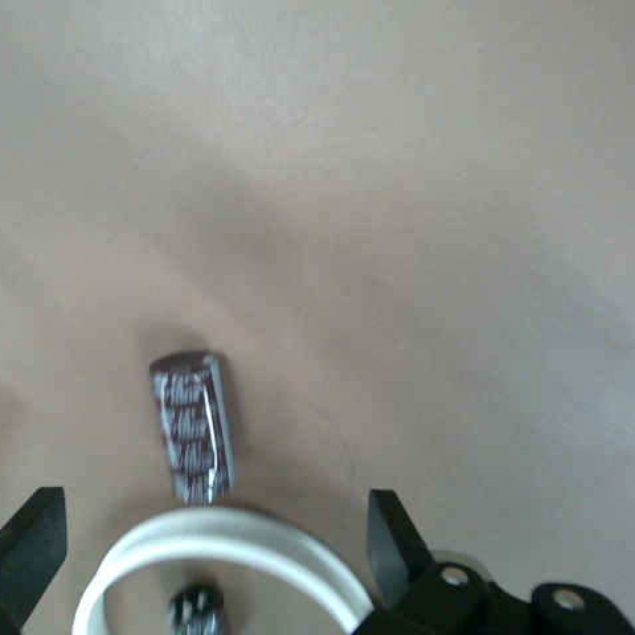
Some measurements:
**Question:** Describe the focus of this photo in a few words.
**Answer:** Soft and slightly blurry

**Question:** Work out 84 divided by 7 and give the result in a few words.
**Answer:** 12

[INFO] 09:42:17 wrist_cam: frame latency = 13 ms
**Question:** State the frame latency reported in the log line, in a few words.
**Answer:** 13 ms

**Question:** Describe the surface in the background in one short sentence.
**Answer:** It is a plain, smooth, pale beige-grey surface with soft shadows.

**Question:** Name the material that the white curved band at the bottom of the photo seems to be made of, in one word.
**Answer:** Plastic

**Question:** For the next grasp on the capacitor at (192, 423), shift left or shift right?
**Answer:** left

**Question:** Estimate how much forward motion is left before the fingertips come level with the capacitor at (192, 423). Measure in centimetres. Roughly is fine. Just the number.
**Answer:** 5

